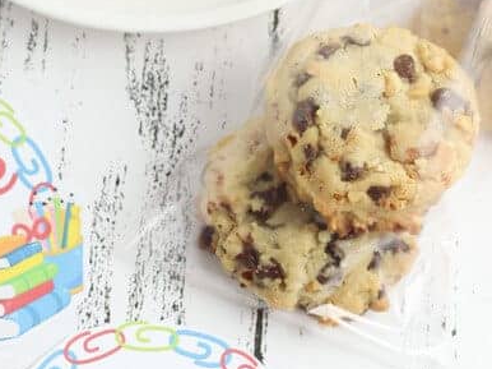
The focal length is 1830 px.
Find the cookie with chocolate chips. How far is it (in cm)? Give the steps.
Pixel: (371, 127)
Edges: (274, 73), (460, 175)
Span in pixels = sqrt((460 - 274)**2 + (175 - 73)**2) = 212 px
Real span ~ 5.7 cm
Distance = focal length * real span / span in pixels = 1830 * 5.7 / 212 = 49.2 cm
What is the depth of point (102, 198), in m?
0.544
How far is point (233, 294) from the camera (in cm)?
53.9
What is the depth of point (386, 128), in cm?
48.5
